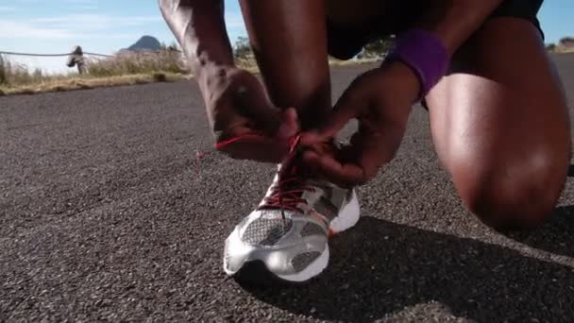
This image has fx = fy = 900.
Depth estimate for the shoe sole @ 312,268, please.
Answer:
Looks like 101.7 centimeters.
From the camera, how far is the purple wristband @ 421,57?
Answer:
I'd say 98.7 centimeters.
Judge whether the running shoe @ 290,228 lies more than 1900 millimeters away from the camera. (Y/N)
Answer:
N
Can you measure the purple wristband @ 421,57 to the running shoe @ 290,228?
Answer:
About 24.7 centimeters apart.
